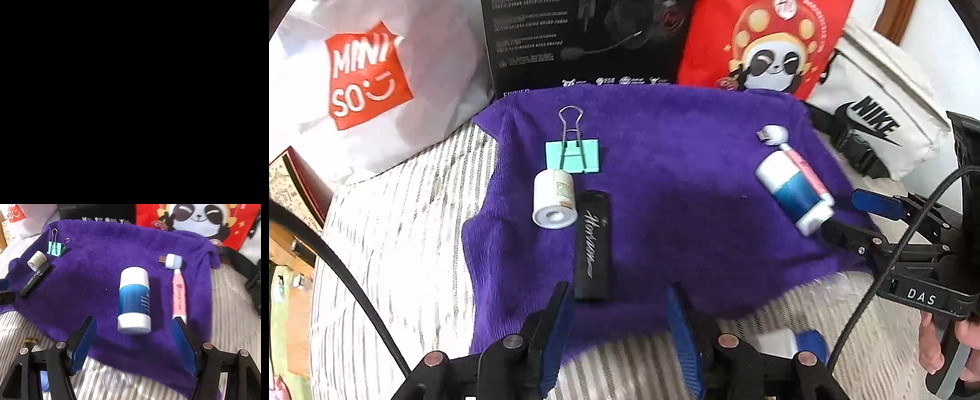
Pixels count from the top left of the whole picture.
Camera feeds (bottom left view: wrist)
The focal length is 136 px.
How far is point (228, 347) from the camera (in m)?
0.137
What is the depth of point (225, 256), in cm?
21.5
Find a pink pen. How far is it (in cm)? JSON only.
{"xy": [179, 297], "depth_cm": 16.7}
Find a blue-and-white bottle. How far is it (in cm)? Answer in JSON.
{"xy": [135, 303], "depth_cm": 13.9}
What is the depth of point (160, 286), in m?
0.189
